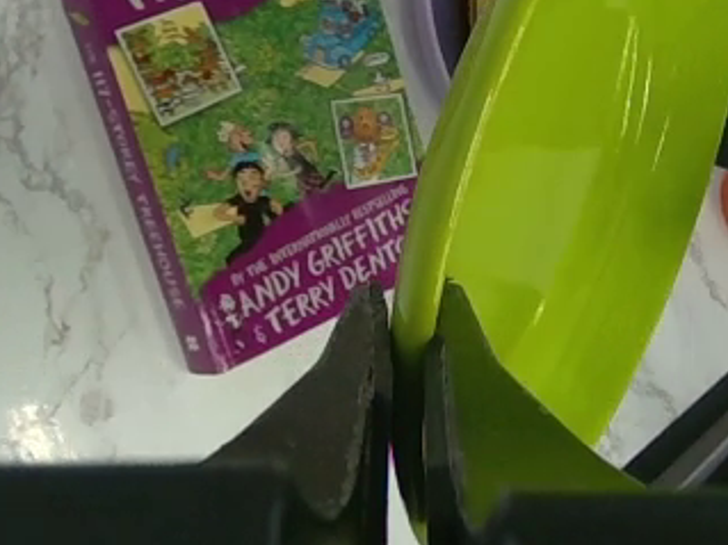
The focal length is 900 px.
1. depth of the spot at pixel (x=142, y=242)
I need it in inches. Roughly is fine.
14in.
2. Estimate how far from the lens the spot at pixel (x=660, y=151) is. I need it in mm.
219mm.
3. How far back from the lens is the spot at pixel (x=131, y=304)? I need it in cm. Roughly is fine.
35cm.
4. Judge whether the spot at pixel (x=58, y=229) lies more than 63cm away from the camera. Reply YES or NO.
NO.
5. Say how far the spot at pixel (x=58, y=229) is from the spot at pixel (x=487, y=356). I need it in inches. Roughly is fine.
10in.
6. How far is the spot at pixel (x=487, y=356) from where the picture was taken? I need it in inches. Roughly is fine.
4in.
